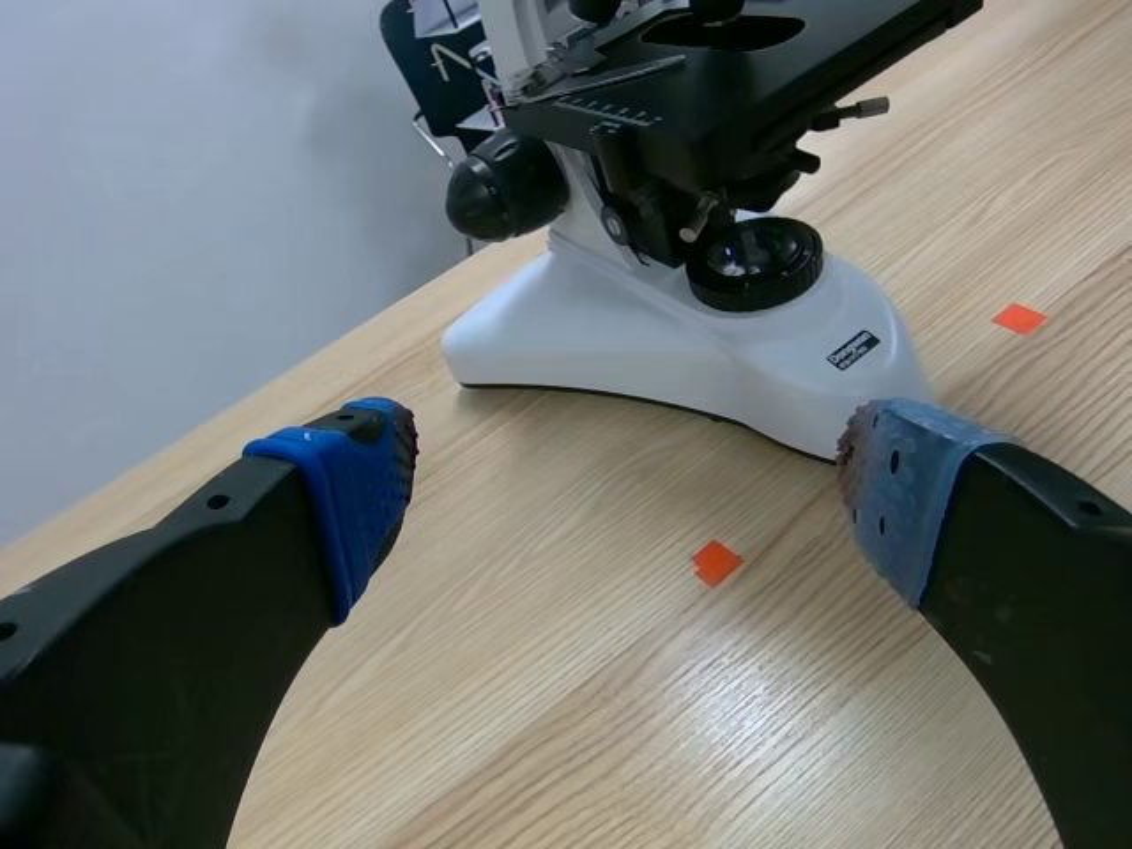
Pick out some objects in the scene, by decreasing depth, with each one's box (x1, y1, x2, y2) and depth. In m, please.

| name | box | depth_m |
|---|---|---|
| orange tape marker | [992, 302, 1047, 334] | 0.371 |
| orange tape marker | [692, 541, 743, 587] | 0.325 |
| white and black microscope | [444, 0, 982, 460] | 0.234 |

